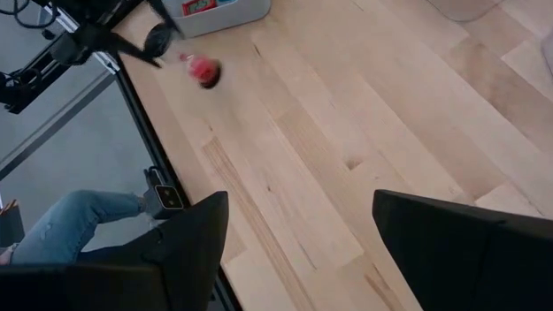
**Is it more than 50 cm from the camera to pixel 111,46?
A) Yes
B) No**
B

**Is pixel 232,120 or is pixel 542,171 the farther one from the camera?
A) pixel 232,120
B) pixel 542,171**
A

**How far would I have to move to get from pixel 232,120 to pixel 278,222 in a straight line?
A) 122.5 cm
B) 64.8 cm
C) 34.2 cm
D) 18.1 cm**
D

**Which one is farther, camera-wise: pixel 546,194 or pixel 242,244?
A) pixel 242,244
B) pixel 546,194**
A

**From this vantage point, how far off is pixel 411,82?
A) 26.1 cm
B) 39.1 cm**
B

**Find the distance between pixel 278,222 and the camera.
A) 6.5 cm
B) 12.0 cm
C) 41.4 cm
D) 22.3 cm**
C

